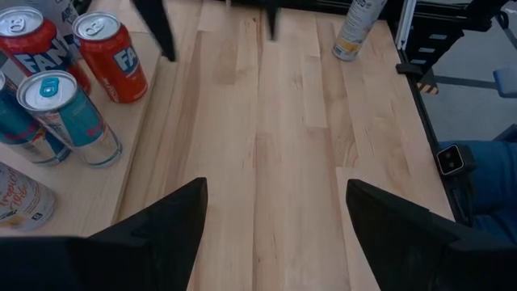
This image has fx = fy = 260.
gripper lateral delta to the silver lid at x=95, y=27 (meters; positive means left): 0.22
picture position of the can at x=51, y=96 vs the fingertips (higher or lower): higher
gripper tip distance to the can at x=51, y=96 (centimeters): 27
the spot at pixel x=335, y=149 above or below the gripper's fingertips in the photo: above
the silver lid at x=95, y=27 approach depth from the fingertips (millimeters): 264
